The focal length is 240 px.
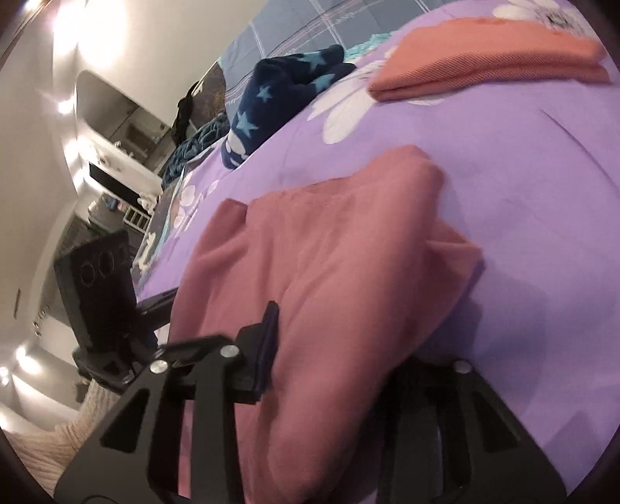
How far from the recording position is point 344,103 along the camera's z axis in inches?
7.86

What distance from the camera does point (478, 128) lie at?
0.09m

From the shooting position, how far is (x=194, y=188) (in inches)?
29.82

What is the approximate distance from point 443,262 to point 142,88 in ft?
7.37

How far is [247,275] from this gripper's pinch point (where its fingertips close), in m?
0.06

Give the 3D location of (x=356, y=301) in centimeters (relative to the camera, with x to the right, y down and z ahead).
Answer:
(1.4, 1.8, 7.3)

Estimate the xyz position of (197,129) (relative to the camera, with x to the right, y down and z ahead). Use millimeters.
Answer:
(-717, -730, 1248)

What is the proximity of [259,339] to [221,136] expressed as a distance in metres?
1.20

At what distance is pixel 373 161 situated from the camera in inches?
4.81

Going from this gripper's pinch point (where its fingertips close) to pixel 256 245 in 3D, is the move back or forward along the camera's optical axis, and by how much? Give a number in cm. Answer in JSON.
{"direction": "forward", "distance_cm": 4.5}

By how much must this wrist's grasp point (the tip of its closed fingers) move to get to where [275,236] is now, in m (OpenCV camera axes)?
(-0.026, -0.043, 0.036)

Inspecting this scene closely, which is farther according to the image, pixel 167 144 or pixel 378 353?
pixel 167 144

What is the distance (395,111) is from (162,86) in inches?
76.34

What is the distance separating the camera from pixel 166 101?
4.442ft

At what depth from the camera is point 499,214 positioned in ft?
0.22

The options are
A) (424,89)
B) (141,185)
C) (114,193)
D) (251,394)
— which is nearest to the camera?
(251,394)

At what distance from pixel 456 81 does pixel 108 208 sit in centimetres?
521.0

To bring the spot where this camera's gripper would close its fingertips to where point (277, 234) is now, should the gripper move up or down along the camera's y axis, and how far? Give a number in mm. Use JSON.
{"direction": "up", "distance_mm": 44}

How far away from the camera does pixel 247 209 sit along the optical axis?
22.3cm

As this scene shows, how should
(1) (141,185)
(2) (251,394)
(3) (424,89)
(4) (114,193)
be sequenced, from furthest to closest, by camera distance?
(4) (114,193) → (1) (141,185) → (3) (424,89) → (2) (251,394)

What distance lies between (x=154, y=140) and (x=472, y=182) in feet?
15.15

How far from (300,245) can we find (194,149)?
1222 mm

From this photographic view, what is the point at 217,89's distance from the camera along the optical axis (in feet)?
3.28

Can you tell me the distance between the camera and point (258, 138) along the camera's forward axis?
37.9 cm

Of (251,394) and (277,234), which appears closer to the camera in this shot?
(251,394)

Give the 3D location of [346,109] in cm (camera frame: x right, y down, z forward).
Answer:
(3.2, -12.5, 19.1)

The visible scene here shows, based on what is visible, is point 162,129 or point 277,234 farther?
point 162,129
